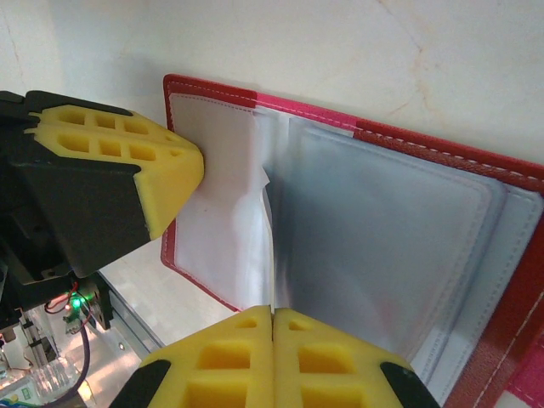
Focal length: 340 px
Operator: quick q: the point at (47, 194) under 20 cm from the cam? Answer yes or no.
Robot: yes
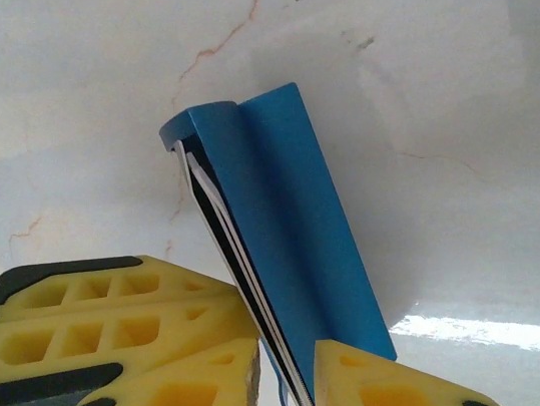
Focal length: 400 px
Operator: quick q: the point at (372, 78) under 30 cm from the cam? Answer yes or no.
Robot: yes
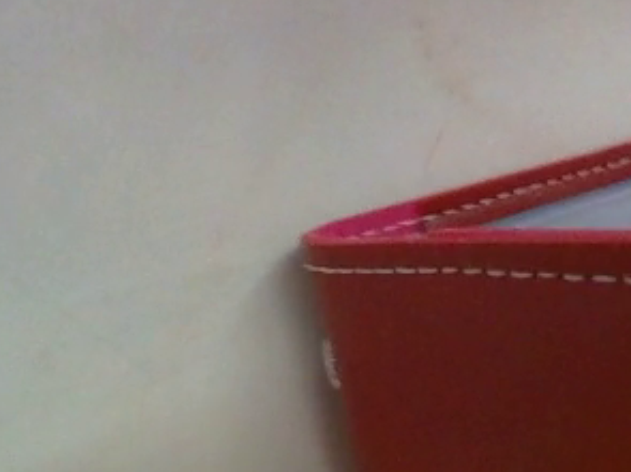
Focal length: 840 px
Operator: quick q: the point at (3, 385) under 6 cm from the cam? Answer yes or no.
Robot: no
